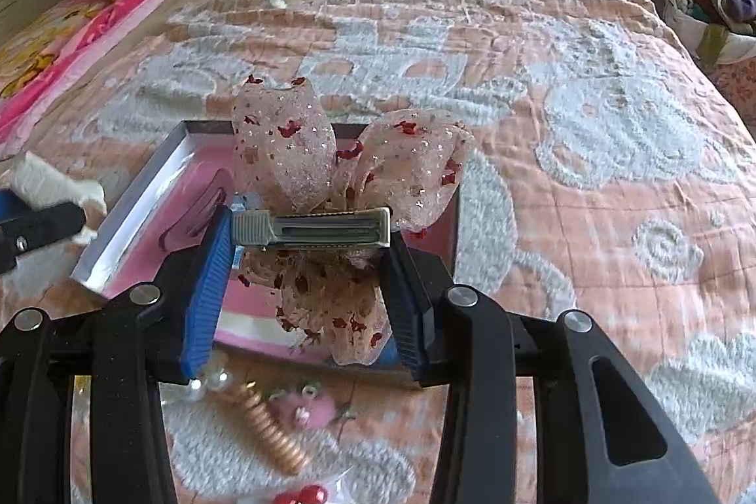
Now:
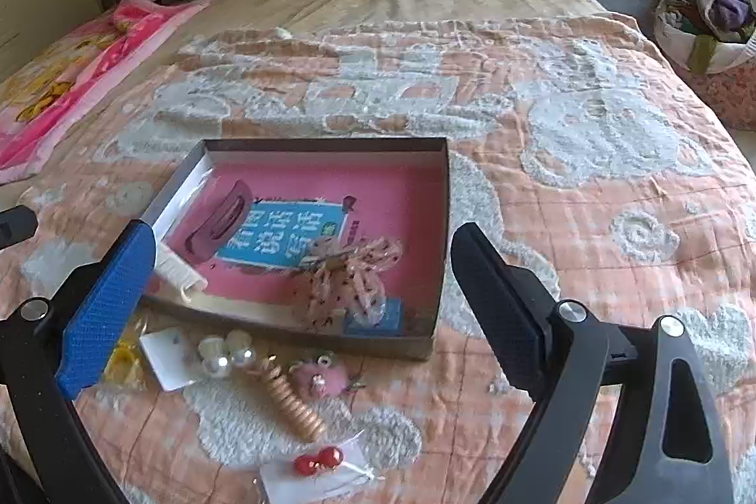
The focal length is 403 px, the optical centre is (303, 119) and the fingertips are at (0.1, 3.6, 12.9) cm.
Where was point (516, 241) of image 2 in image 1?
[531, 251]
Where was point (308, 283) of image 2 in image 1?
[293, 298]
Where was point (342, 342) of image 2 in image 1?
[330, 369]
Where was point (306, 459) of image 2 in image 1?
[287, 498]
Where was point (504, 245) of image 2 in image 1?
[518, 256]
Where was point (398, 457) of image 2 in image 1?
[389, 496]
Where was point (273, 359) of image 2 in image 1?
[251, 385]
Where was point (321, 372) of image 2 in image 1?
[306, 403]
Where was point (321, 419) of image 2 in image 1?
[304, 451]
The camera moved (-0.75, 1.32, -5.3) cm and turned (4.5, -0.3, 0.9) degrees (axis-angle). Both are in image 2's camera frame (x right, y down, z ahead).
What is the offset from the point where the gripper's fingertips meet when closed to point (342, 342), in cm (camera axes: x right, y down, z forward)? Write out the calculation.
Same point in image 1: (330, 369)
Lens distortion: too large to triangulate
Depth by eye ~ 25.4 cm
Right of the camera ~ 2.8 cm
Down from the camera ~ 15.9 cm
From the fingertips = (right, down, depth) - fingertips = (2.8, 15.9, 25.4) - (0.1, 3.6, 12.9) = (2.7, 12.3, 12.5) cm
Between the fingers? no
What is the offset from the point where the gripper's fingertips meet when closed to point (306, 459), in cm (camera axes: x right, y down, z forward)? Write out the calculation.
Same point in image 1: (287, 498)
Lens distortion: too large to triangulate
Depth by eye ~ 19.1 cm
Right of the camera ~ 0.2 cm
Down from the camera ~ 22.0 cm
From the fingertips = (right, down, depth) - fingertips = (0.2, 22.0, 19.1) - (0.1, 3.6, 12.9) = (0.1, 18.4, 6.2) cm
Between the fingers? no
